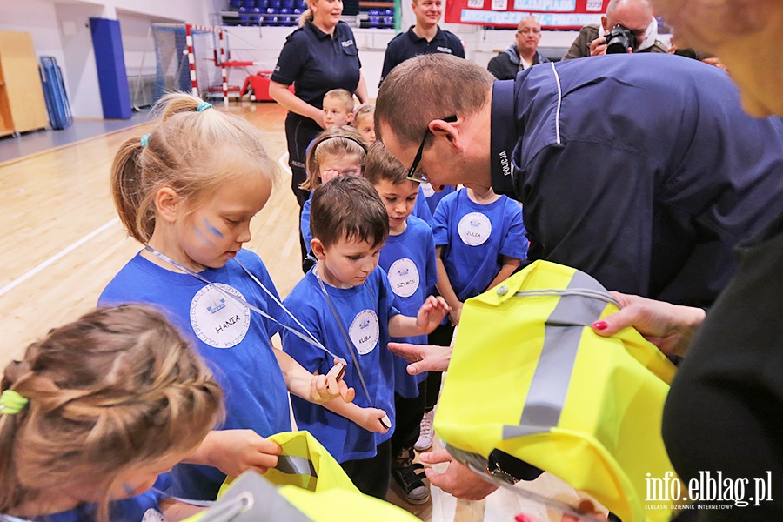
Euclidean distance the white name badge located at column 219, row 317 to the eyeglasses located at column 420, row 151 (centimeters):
35
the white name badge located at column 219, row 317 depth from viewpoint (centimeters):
95
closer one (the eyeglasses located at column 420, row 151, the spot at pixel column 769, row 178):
spot at pixel column 769, row 178
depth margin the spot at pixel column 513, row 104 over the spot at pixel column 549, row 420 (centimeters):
29
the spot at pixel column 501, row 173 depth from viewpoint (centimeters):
100
